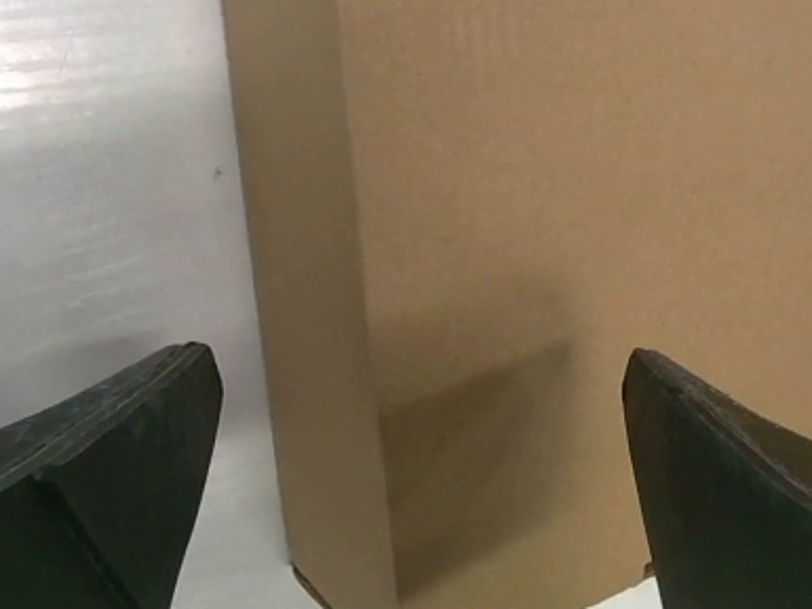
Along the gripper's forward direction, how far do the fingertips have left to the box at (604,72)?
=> about 0.056 meters
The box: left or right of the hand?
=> right
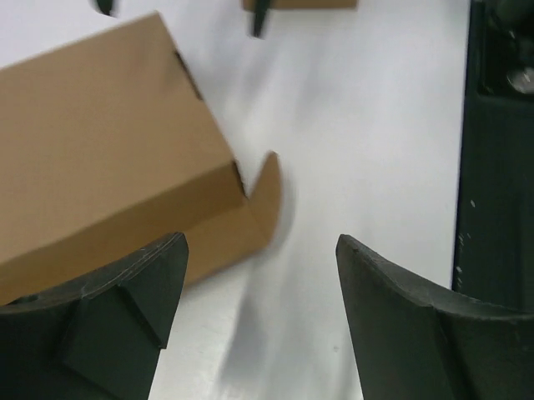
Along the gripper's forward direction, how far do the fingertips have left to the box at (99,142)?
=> about 0.099 meters
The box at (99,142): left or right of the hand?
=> left
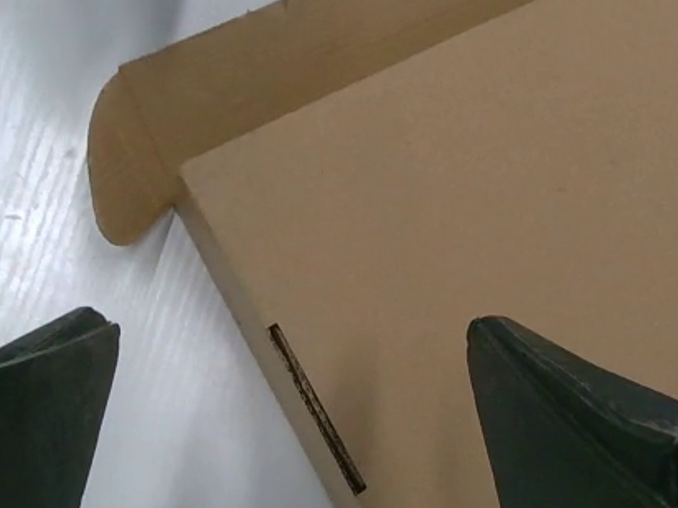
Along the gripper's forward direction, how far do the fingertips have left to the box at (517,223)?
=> about 0.075 meters
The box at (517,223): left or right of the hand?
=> right
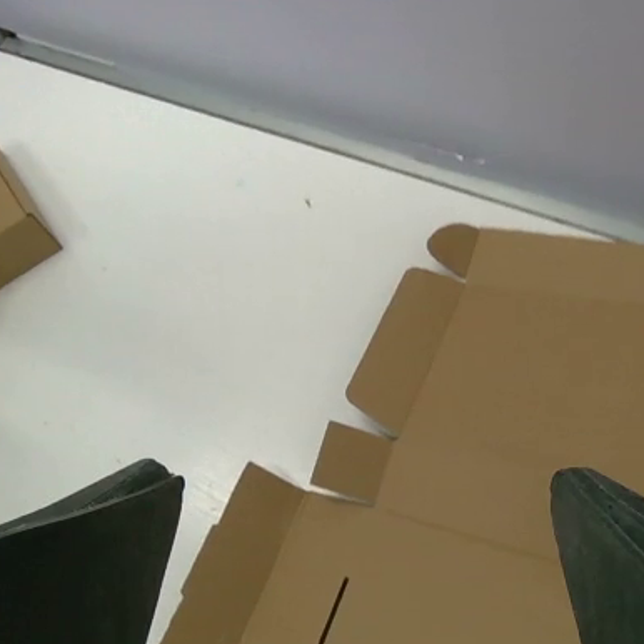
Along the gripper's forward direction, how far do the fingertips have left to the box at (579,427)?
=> about 0.244 meters
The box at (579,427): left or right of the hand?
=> right
